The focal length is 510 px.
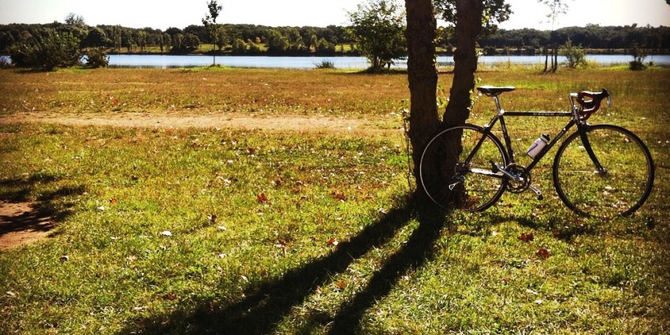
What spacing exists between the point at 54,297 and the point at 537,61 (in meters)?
49.6

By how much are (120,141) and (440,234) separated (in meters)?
7.77

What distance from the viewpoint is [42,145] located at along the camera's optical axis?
10.1 meters

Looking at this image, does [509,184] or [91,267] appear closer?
[91,267]

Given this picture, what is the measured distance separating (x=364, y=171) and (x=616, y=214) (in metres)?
3.62

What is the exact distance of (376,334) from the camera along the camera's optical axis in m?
3.47

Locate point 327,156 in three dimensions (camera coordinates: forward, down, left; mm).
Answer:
(9117, -199, 135)

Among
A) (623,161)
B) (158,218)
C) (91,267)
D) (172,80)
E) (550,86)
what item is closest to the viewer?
(91,267)

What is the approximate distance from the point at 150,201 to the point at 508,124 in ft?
30.2

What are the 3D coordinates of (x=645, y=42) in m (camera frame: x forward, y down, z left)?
(4.17, -1.03, -2.57)

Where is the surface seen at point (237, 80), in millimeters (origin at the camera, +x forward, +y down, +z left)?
(30047, -5203, 5789)

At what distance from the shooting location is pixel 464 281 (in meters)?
4.22

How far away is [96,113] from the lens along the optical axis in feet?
49.2

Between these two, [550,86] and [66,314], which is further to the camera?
[550,86]

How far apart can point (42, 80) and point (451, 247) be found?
28699mm

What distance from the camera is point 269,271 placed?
14.6ft

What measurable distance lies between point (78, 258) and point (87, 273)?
0.41 m

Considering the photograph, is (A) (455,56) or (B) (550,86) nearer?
(A) (455,56)

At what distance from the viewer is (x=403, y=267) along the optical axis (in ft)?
14.8

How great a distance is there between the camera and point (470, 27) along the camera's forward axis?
5.66 meters

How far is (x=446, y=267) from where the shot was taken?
4.48 metres

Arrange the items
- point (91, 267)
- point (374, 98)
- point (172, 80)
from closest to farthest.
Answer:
point (91, 267) < point (374, 98) < point (172, 80)

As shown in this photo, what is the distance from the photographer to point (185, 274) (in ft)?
14.6
